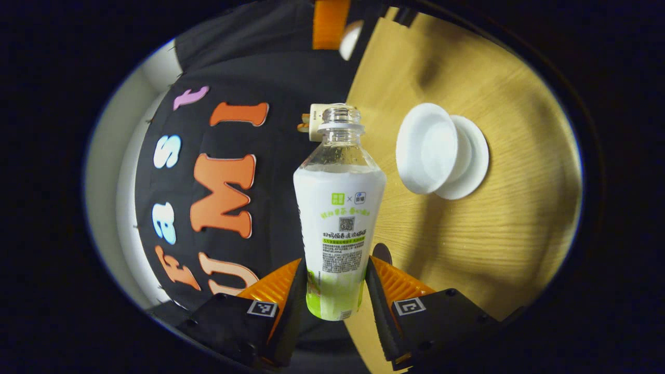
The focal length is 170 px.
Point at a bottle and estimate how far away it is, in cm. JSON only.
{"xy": [338, 177], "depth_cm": 8.0}
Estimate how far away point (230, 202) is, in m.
0.585
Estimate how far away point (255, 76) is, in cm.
56.5
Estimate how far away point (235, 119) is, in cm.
63.4
